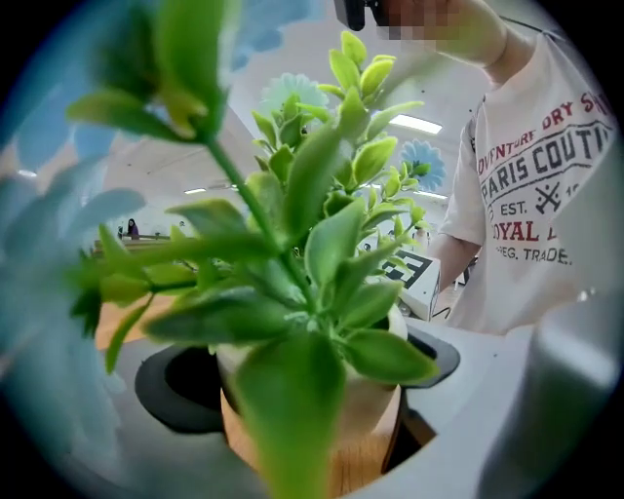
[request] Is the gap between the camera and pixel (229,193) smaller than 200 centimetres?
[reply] No.
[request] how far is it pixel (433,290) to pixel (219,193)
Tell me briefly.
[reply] About 584.6 centimetres, straight-line.
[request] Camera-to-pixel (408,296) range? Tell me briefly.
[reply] I'd estimate 11.8 centimetres.
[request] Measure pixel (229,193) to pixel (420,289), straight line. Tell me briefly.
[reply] It comes to 572.5 centimetres.
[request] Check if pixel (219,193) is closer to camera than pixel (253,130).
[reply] No.
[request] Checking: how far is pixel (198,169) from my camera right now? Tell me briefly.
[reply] I'd estimate 338.1 centimetres.
